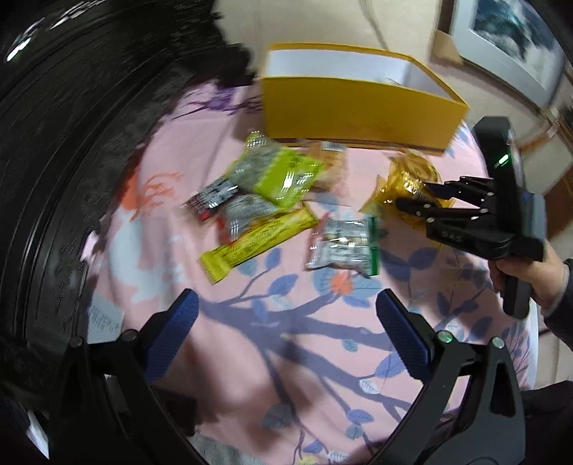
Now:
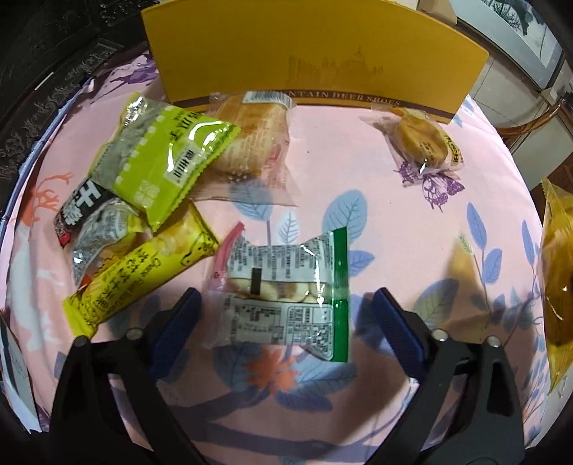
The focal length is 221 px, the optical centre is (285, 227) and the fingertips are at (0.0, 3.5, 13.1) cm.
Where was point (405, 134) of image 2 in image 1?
[406, 166]
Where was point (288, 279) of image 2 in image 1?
[351, 235]
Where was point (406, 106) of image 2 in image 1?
[410, 147]
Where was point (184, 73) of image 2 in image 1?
[282, 123]
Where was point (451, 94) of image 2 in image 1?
[442, 138]
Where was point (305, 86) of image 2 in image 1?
[351, 137]
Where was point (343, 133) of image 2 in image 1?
[372, 166]
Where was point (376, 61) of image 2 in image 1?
[394, 124]
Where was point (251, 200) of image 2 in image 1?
[327, 202]
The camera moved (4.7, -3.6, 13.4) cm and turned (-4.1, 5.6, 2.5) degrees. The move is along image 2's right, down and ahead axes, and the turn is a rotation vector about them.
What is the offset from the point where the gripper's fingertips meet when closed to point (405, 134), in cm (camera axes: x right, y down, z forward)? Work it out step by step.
Match in image 1: (406, 166)
Lens distortion: too large to triangulate
Depth: about 14.9 cm
Right of the camera: about 9.8 cm
Down from the camera: about -7.6 cm
From the fingertips = (right, down, depth) - fingertips = (9.8, -7.6, 14.9) - (0.0, 3.5, 13.1) = (9.8, -11.1, 1.8) cm
Would the fingertips close on that exact spot? no
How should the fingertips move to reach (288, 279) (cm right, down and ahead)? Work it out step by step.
Match in image 1: (351, 235)
Lens distortion: small
Without the rotation = (351, 235) rotated by (4.1, -5.6, -2.5) degrees = (328, 217)
Parallax in y = 217 - 279 = -62 px
Pixels from centre = 217 - 227 = -10 px
Depth = (focal length * move down - pixels from centre * move ahead) / parallax = (221 * (-3.6) - (-10) * 13.4) / (-62) = (-795.6 - (-134)) / (-62) = -661.6 / (-62) = 10.7 cm
Right of the camera = (x - centre x) * depth / focal length = (288 - 285) * 10.7 / 221 = 0.1 cm
Down from the camera = (y - centre y) * depth / focal length = (279 - 227) * 10.7 / 221 = 2.5 cm
From the fingertips = (right, down, depth) - fingertips = (0.1, 2.5, 10.7) - (0.0, 3.5, 13.1) = (0.1, -1.0, -2.4) cm
Would the fingertips close on that exact spot? maybe
